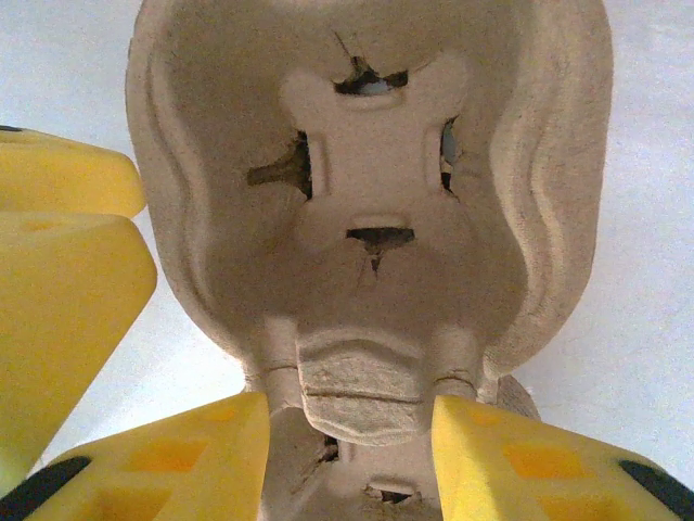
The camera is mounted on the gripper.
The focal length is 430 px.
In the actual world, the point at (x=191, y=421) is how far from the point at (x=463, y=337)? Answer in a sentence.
Measured point to point, the point at (x=191, y=421) and the point at (x=463, y=337) are 6.3 cm apart.
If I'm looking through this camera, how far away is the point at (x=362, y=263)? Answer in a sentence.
The point at (x=362, y=263) appears at a camera distance of 12.5 cm.
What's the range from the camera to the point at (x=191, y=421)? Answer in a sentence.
Along the camera's viewing axis, the point at (x=191, y=421) is 7.6 cm out.
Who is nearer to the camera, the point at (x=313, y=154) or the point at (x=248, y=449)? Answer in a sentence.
Of the point at (x=313, y=154) and the point at (x=248, y=449), the camera is closer to the point at (x=248, y=449).
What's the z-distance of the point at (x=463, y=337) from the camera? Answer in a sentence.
From the viewpoint of this photo, the point at (x=463, y=337) is 10.2 cm away.
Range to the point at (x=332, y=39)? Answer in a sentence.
The camera sees the point at (x=332, y=39) at a depth of 10.6 cm.
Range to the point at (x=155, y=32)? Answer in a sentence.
The point at (x=155, y=32) lies at roughly 9.6 cm from the camera.
